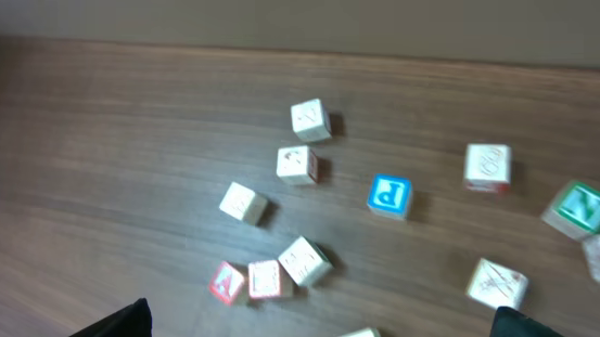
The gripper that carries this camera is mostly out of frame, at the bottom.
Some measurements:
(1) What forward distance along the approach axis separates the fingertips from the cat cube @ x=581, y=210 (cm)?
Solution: 15.4
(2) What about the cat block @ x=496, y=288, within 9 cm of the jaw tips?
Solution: no
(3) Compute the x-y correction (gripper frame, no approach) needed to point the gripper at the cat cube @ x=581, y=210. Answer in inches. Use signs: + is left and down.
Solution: (-7.4, 1.8)
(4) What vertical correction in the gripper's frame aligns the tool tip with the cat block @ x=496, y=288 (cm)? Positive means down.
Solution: 9.6
